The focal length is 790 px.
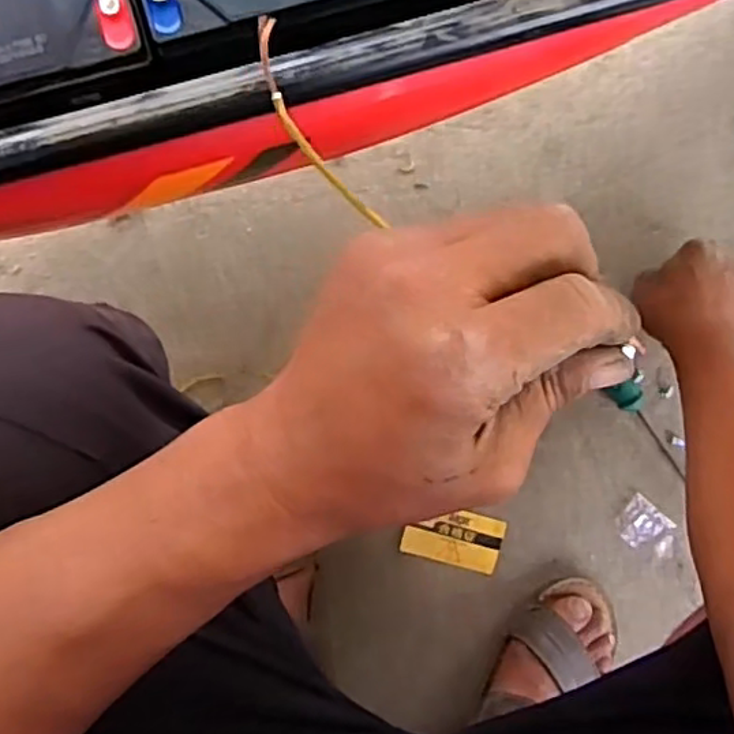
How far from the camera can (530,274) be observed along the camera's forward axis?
0.770 ft

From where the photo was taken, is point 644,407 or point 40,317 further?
point 644,407

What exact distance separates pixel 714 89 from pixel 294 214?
0.395m

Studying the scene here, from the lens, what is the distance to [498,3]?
37.6 centimetres

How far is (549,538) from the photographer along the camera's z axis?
0.699 m

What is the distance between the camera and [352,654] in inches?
26.75

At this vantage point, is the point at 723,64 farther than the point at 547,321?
Yes

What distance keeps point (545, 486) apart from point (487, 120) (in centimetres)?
32.8

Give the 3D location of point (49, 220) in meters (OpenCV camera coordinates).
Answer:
(-0.172, -0.079, 0.447)

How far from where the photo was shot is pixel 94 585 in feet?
0.815

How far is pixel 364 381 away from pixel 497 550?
0.508 meters

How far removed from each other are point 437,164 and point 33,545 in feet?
1.740

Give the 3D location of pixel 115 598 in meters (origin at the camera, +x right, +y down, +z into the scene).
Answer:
(-0.079, 0.073, 0.247)

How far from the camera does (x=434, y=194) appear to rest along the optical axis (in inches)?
27.63

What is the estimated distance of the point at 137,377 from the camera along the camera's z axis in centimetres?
32.1

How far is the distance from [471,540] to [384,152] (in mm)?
352

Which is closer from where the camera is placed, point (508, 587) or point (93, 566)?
point (93, 566)

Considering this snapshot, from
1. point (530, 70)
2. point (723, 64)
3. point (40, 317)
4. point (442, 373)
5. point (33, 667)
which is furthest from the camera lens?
point (723, 64)

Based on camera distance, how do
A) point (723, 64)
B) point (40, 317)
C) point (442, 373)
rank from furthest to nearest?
point (723, 64) → point (40, 317) → point (442, 373)

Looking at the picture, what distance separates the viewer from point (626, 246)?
2.430 ft

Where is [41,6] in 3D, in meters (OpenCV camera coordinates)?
(-0.144, -0.158, 0.372)

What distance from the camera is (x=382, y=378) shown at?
22.0 cm

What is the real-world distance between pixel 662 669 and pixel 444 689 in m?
0.269
